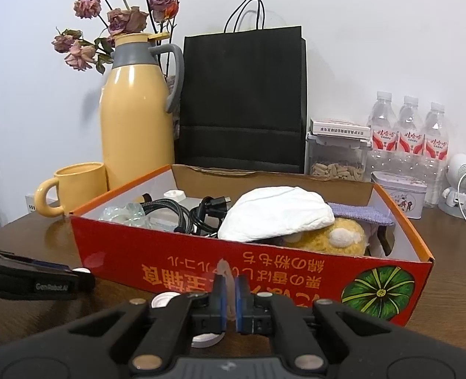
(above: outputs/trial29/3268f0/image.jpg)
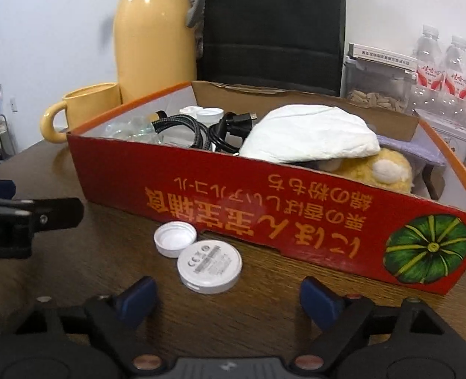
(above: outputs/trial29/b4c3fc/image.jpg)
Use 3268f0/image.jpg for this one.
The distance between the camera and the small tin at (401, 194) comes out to 16.5 inches.
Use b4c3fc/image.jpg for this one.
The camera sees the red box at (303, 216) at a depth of 6.2 inches.
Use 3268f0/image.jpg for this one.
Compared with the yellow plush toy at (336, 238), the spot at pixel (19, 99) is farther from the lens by 26.5 inches.
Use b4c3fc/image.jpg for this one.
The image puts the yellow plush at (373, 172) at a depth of 7.6 inches.
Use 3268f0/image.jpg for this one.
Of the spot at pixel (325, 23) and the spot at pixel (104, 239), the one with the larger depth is the spot at pixel (325, 23).
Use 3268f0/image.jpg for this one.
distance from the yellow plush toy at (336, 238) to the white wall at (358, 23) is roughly 19.8 inches
